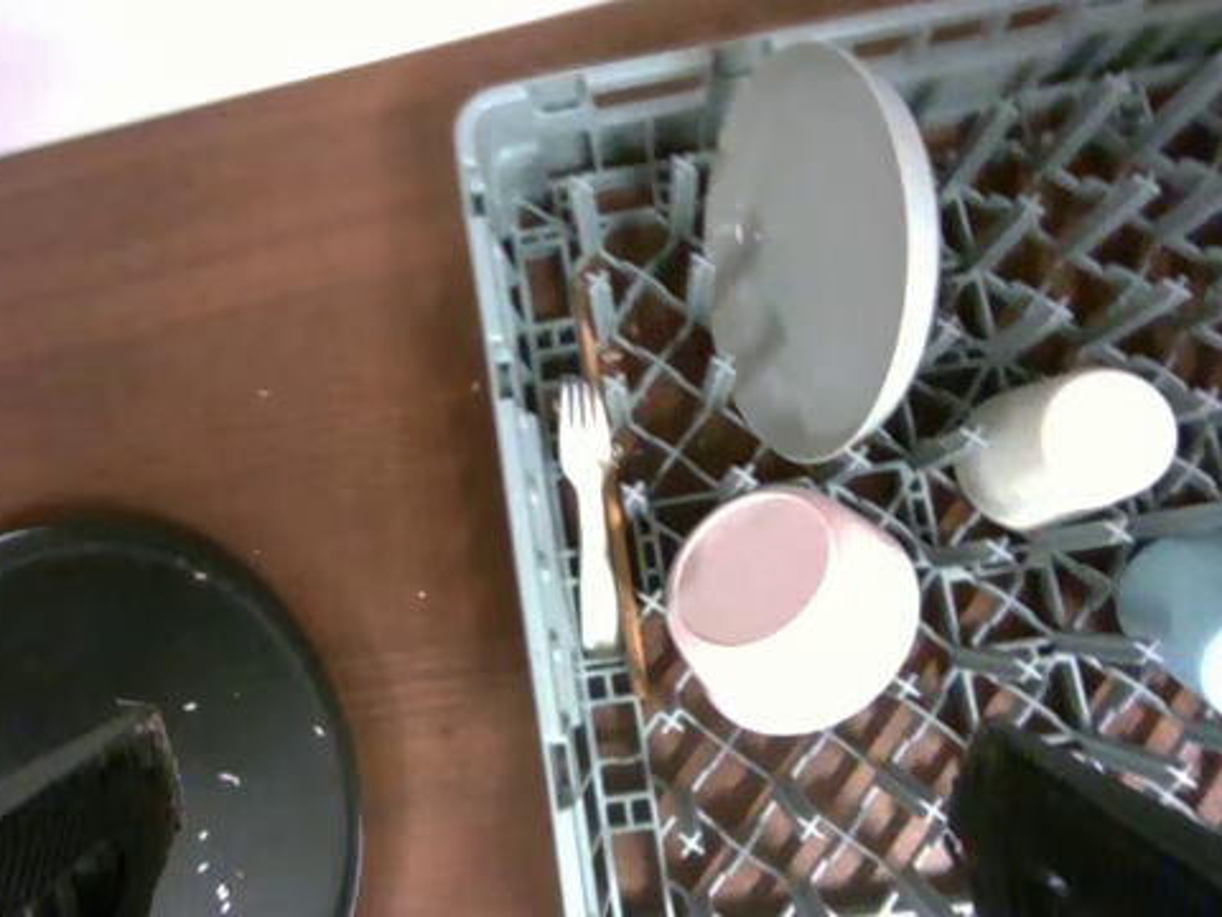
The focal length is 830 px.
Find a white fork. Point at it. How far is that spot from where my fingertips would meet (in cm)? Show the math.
Where the fingertips would meet: at (563, 758), depth ≈ 9.5 cm
White fork: at (581, 424), depth ≈ 43.9 cm
Forward = object depth - fingertip depth = 43.9 - 9.5 = 34.4 cm
Right of the fingertips ≈ 0.9 cm
Down from the fingertips ≈ -5.1 cm
Distance = √(forward² + right² + down²) = √(34.4² + 0.9² + (-5.1)²) = 34.8 cm
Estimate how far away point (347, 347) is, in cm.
52.9
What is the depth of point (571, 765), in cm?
38.8
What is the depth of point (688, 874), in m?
0.442
